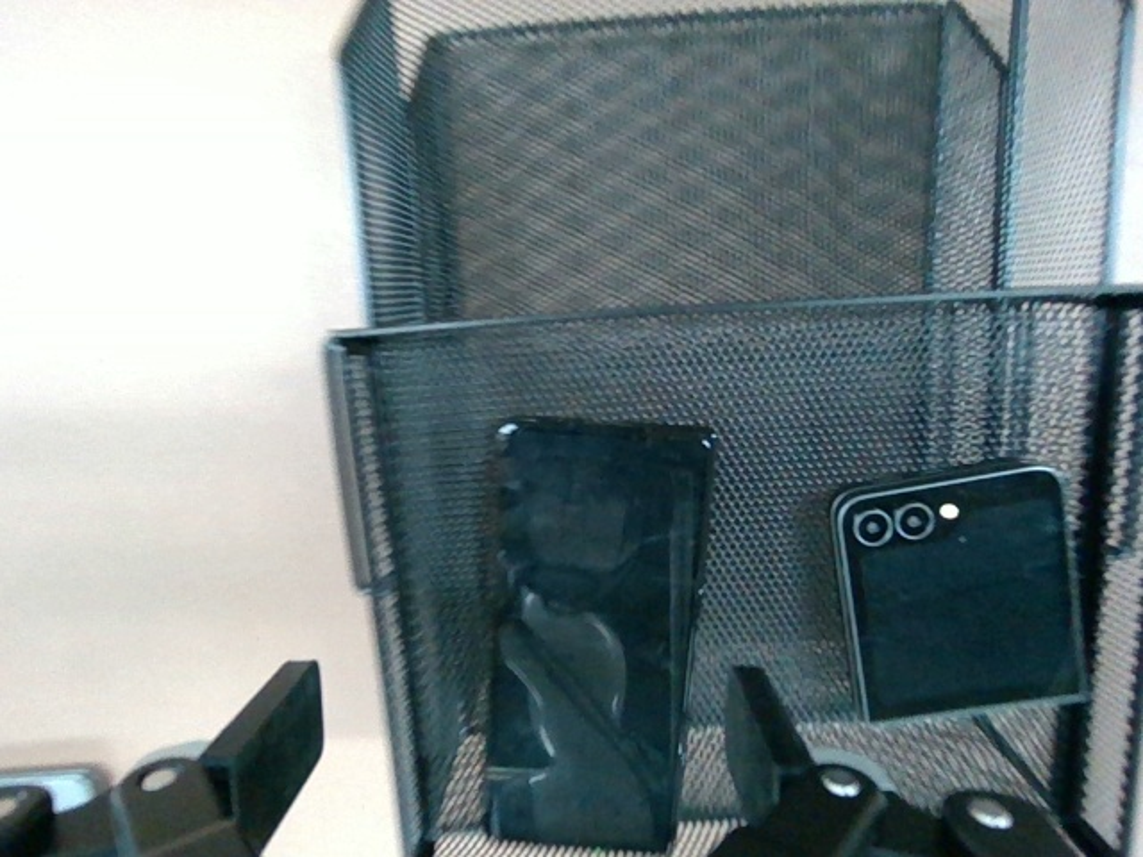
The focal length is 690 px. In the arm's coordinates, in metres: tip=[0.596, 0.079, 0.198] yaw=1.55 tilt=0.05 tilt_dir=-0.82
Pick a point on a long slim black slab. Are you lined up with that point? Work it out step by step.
Long slim black slab: at (597, 625)
Spot straight below the gripper: (548, 581)
Offset right in the picture ≈ 0.016 m
Offset up in the picture ≈ -0.015 m
Picture right, in the arm's axes = (cos(yaw), sin(yaw)) = (cos(1.55), sin(1.55)) = (0.021, 1.000)
Picture up, in the arm's axes = (-sin(yaw), cos(yaw)) = (-1.000, 0.021)
Move = offset right × picture right + offset up × picture up = 0.016 × (0.021, 1.000) + (-0.015) × (-1.000, 0.021) = (0.015, 0.016) m
Target = tip + move = (0.596, 0.079) + (0.015, 0.016) = (0.611, 0.095) m
Length of the move = √(0.015² + 0.016²) = 0.022 m
Lined up (within 0.02 m)? 0.022 ≥ 0.02, so no
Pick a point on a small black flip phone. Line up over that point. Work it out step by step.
Small black flip phone: at (963, 590)
Spot straight below the gripper: (548, 581)
Offset right in the picture ≈ 0.135 m
Offset up in the picture ≈ -0.002 m
Picture right, in the arm's axes = (cos(yaw), sin(yaw)) = (cos(1.55), sin(1.55)) = (0.021, 1.000)
Picture up, in the arm's axes = (-sin(yaw), cos(yaw)) = (-1.000, 0.021)
Move = offset right × picture right + offset up × picture up = 0.135 × (0.021, 1.000) + (-0.002) × (-1.000, 0.021) = (0.005, 0.135) m
Target = tip + move = (0.596, 0.079) + (0.005, 0.135) = (0.601, 0.214) m
Length of the move = √(0.005² + 0.135²) = 0.135 m
Lined up before moving (within 0.02 m)? 0.135 ≥ 0.02, so no
